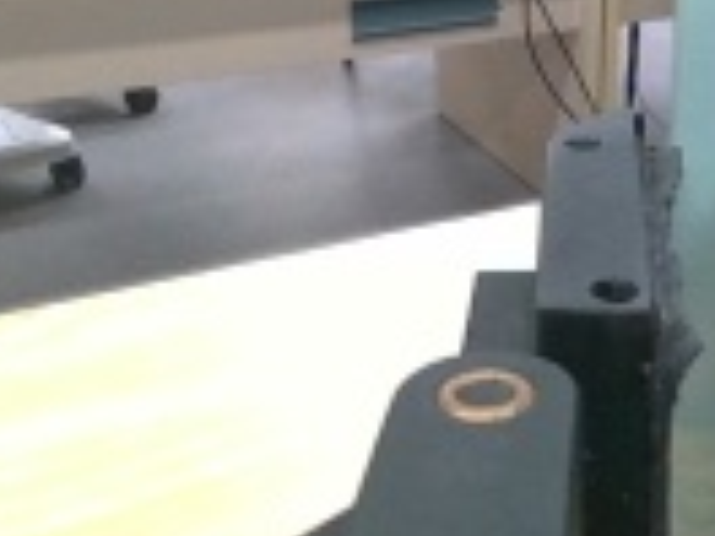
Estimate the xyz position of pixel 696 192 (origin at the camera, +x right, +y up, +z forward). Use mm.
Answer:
(31, 7, 106)

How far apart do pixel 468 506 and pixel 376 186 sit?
212.4 cm

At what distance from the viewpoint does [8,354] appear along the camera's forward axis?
0.422 m

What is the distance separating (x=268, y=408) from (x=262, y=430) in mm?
11

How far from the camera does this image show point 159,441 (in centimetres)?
37.1

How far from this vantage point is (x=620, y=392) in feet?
0.259

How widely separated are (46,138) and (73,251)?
0.935 feet

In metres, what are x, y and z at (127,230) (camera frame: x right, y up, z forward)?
(-0.369, 0.069, 2.069)

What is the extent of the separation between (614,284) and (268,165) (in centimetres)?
222.3

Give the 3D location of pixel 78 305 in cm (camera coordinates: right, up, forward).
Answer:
(-9.6, -1.2, 45.0)

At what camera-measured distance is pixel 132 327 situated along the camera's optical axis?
433mm

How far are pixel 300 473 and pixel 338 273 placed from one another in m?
0.122

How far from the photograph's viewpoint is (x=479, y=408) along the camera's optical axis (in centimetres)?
7.2

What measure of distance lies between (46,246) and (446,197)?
66.2cm

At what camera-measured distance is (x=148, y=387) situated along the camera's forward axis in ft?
1.304

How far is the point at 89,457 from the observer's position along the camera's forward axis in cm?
36.7

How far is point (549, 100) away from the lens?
6.434ft

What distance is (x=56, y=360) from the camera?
417mm
